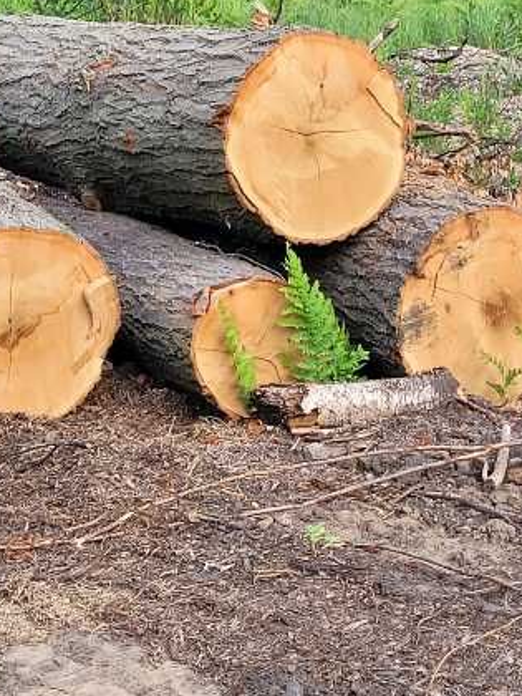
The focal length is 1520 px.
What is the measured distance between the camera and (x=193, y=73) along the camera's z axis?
5319mm

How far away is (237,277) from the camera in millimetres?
5184

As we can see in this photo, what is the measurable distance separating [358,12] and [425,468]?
7.08 metres

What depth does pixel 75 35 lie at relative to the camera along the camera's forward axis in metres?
6.07

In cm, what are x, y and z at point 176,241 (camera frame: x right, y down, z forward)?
(-31, -39, 558)

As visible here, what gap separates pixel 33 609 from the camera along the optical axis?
12.1 feet

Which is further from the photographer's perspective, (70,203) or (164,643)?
(70,203)

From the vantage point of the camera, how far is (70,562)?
3984 millimetres

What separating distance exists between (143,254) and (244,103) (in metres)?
0.70

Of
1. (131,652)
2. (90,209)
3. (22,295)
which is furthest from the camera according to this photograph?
(90,209)

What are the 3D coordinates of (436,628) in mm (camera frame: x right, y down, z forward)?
(405, 647, 3583)

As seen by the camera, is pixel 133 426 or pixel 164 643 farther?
pixel 133 426

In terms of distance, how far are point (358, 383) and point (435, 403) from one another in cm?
27

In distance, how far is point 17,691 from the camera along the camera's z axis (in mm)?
3282

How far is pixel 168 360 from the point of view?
5.19 meters

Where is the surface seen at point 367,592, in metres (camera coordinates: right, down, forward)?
(0.26, 0.60, 3.79)

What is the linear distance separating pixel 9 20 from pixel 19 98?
60cm

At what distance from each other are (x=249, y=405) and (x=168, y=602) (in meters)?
1.51

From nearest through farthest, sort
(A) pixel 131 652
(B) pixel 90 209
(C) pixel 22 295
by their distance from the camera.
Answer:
(A) pixel 131 652 → (C) pixel 22 295 → (B) pixel 90 209

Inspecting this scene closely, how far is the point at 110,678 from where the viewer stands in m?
3.36

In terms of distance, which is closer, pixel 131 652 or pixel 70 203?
pixel 131 652

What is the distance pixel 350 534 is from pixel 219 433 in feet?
3.02

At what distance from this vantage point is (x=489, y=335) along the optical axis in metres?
5.42
